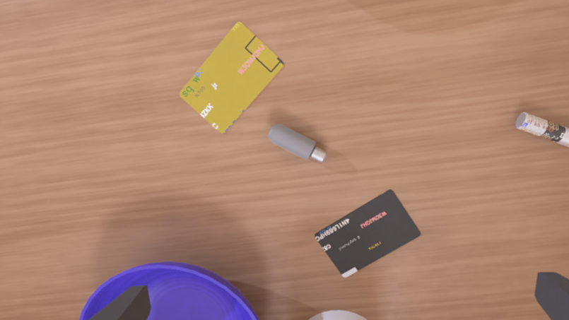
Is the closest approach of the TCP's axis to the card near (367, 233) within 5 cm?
No
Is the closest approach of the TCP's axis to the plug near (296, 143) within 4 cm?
Yes
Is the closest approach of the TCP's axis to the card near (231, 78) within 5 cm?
No
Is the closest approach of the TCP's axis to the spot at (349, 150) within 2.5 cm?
No
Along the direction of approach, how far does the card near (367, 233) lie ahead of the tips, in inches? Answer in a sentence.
Along where the gripper points, the separation between its tips and the card near (367, 233) is 9.2 in.
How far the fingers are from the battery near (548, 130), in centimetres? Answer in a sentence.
The gap from the gripper tips to the battery near (548, 130) is around 28.8 cm.
